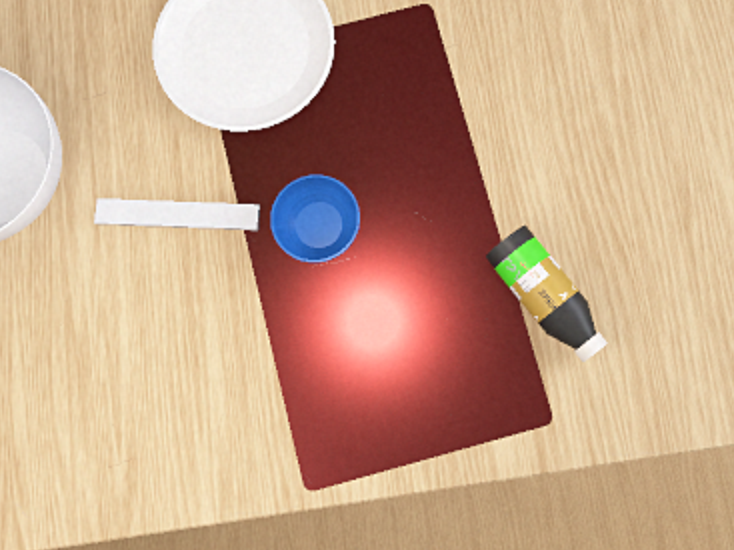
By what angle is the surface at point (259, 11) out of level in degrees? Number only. 0
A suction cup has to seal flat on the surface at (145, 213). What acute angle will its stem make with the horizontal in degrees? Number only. 89
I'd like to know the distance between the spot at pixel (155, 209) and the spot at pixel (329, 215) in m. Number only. 0.174
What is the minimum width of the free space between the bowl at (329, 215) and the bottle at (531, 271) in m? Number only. 0.126
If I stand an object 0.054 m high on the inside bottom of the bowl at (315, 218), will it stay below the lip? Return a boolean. False
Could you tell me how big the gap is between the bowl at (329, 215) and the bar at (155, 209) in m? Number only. 0.025
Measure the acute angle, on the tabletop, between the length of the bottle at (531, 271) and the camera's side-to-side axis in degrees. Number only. 53
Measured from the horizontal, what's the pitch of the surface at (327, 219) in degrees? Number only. 1
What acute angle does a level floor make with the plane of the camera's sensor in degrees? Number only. 9
